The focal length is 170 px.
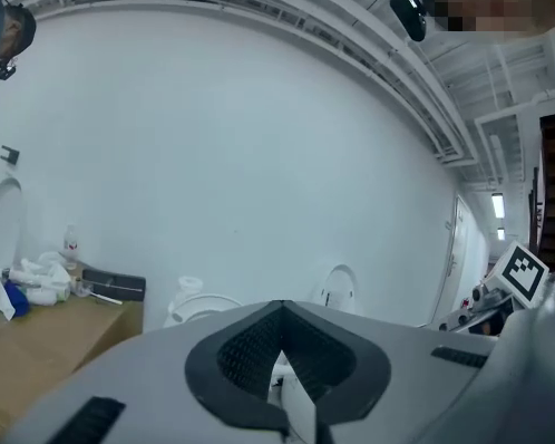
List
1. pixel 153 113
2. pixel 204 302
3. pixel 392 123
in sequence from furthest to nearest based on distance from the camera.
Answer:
1. pixel 392 123
2. pixel 153 113
3. pixel 204 302

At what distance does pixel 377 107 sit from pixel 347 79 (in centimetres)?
38.6

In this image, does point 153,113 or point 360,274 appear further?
point 360,274

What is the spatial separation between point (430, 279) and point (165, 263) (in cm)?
270.4

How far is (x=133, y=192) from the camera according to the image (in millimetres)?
682

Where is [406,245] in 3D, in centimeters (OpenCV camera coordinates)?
(123.0, 23.7, 137.4)

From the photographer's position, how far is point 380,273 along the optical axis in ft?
4.077

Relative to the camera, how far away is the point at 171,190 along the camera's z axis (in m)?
0.749

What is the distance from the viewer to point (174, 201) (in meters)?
0.757

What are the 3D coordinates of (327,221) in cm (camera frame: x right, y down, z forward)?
(31.7, -0.3, 104.9)

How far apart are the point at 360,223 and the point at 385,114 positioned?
1133 mm

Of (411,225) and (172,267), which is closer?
(172,267)

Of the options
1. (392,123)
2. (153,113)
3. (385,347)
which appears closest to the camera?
(385,347)

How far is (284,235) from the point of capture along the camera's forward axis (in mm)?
954

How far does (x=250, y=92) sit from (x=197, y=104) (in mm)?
325

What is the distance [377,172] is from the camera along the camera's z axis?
1.213 meters

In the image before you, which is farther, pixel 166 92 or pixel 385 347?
pixel 166 92

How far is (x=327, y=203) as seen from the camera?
3.435 ft

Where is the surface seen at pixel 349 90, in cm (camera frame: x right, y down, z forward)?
(59.9, -109.2, 111.9)

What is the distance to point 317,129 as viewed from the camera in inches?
40.06

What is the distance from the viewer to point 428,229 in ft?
5.106

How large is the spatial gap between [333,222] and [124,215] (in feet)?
3.928

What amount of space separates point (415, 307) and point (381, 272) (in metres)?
0.975
